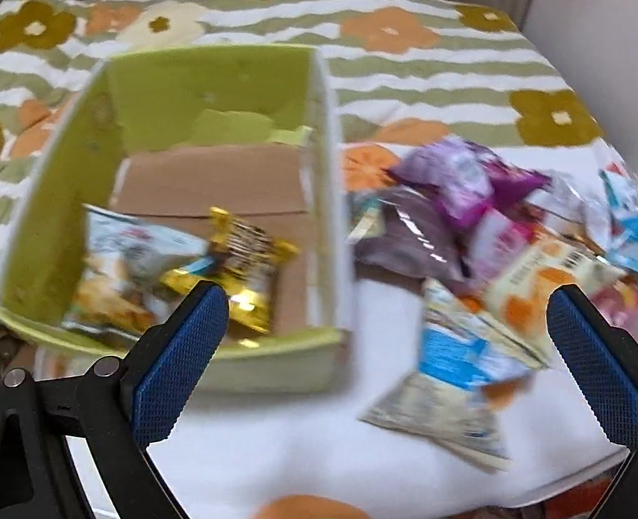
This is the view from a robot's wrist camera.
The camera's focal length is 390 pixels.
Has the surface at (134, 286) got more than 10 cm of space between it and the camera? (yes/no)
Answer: Yes.
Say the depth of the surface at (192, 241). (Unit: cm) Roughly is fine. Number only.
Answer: 30
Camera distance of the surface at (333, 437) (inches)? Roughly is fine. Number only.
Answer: 11
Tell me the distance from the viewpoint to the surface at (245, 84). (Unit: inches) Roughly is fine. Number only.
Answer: 15
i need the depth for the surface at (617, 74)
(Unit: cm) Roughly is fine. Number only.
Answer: 73
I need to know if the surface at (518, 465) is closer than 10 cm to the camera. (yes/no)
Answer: No.
